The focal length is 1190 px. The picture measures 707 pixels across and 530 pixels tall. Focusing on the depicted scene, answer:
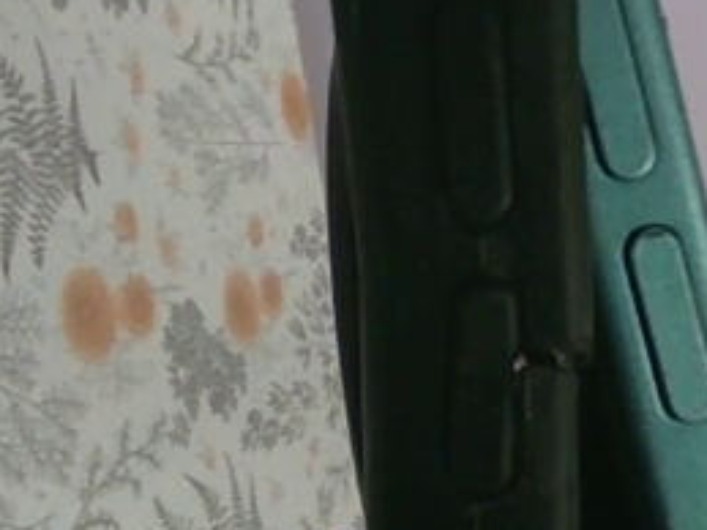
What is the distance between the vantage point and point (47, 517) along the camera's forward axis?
48.2cm

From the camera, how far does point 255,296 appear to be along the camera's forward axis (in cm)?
68.4

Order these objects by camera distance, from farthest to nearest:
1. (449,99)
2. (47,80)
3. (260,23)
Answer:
1. (260,23)
2. (47,80)
3. (449,99)

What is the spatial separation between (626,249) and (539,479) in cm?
1.4

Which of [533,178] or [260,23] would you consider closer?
[533,178]

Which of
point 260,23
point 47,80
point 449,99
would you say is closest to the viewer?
point 449,99

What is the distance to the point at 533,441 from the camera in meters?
0.06

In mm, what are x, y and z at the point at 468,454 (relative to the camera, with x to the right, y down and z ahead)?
(6, 10, 63)

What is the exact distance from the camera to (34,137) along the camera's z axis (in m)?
0.51

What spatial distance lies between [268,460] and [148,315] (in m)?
0.14

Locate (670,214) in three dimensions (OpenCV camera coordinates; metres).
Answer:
(0.019, -0.003, 0.068)

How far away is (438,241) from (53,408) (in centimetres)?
45.5

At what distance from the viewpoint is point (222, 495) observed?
0.61 metres

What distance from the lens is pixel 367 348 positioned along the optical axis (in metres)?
0.06

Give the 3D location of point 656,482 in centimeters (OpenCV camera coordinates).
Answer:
(1.8, 1.2, 6.8)

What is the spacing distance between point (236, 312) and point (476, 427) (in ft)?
1.96

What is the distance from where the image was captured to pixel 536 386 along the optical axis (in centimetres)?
6.2

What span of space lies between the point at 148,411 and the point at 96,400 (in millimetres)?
40

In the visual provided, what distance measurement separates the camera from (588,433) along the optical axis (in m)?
0.07

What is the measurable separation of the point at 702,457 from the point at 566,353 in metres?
0.01

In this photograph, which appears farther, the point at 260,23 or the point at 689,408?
the point at 260,23

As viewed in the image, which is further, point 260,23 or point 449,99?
point 260,23

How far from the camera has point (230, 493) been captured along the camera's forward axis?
62.3 centimetres
